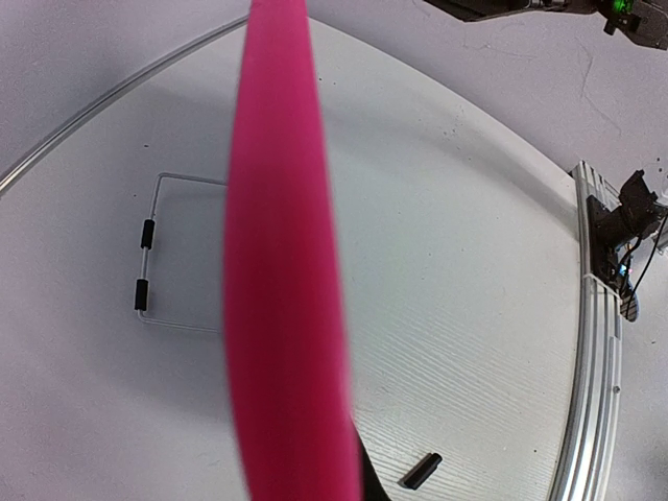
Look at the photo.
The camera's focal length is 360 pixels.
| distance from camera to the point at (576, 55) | 461 millimeters |
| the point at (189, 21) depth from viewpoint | 468 millimeters |
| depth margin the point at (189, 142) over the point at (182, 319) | 98 millimeters |
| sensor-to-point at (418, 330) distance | 343 millimeters |
